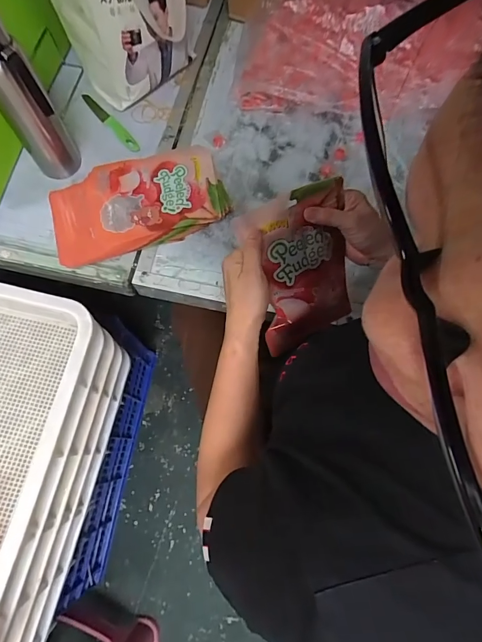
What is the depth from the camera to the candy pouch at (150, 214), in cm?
68.1
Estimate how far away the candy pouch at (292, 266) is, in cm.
50.0
